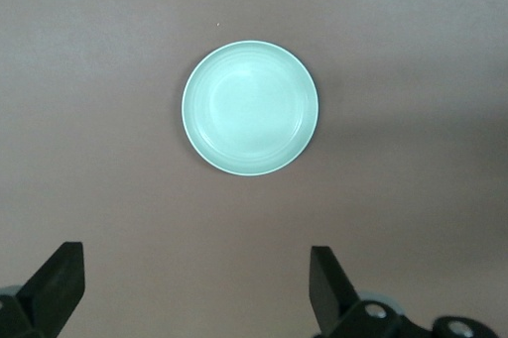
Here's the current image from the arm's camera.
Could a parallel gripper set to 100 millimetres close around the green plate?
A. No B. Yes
A
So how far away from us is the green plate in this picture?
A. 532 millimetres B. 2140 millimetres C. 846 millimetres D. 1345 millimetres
A
